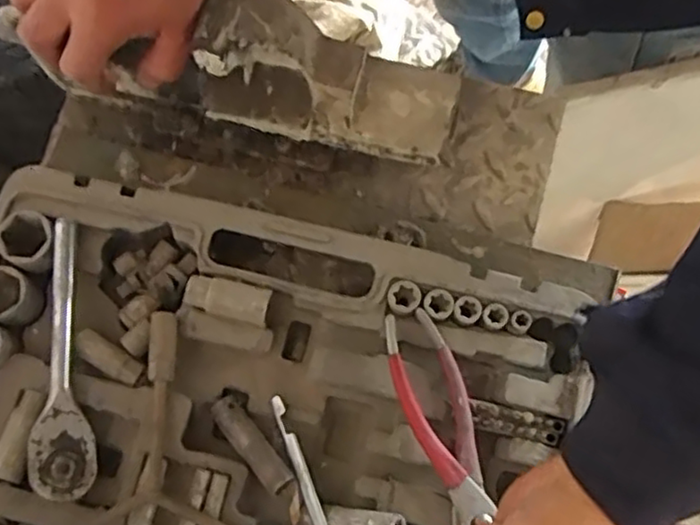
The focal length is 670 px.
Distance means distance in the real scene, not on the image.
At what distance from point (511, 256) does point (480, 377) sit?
0.107 metres

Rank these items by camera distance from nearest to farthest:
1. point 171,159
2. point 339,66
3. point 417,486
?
point 417,486
point 339,66
point 171,159

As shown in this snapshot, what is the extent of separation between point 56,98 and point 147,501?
804mm

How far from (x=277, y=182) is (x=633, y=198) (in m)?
0.563

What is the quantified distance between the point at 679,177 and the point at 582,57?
32.4cm

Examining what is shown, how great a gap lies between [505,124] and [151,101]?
301 millimetres

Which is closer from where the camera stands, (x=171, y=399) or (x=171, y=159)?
(x=171, y=399)

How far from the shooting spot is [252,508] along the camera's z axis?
452 millimetres

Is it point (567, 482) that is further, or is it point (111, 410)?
point (111, 410)

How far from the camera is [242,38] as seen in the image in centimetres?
45.6

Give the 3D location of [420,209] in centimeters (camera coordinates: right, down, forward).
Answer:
(5.9, -4.2, 56.1)

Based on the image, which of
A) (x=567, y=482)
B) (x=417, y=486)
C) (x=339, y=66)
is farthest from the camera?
(x=339, y=66)

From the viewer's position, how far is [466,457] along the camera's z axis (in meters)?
0.453

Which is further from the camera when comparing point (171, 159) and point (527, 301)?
point (171, 159)

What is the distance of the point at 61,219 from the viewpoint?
1.665 ft

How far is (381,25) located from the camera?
1392mm

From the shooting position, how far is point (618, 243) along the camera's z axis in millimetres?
927

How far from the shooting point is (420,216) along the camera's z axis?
1.836 ft

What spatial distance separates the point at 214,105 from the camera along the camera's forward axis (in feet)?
1.723

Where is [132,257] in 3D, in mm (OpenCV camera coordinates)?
(-171, -3, 524)

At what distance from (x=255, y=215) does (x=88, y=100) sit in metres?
0.209

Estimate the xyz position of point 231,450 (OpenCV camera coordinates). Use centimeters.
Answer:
(-8.9, 14.2, 48.8)

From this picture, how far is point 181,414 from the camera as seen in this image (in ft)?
1.526
